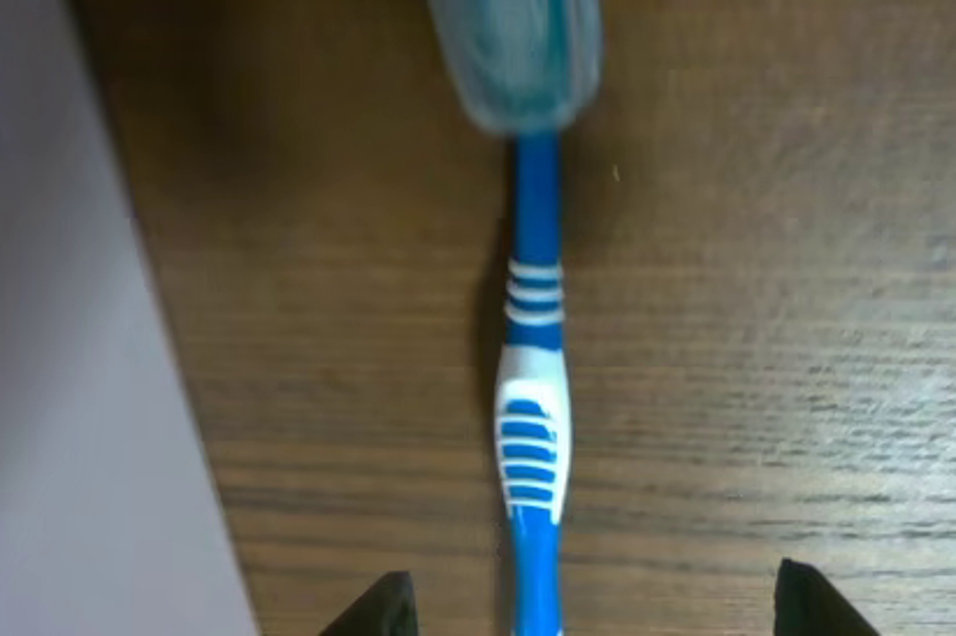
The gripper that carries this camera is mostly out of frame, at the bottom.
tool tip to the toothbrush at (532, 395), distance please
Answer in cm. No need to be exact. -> about 5cm
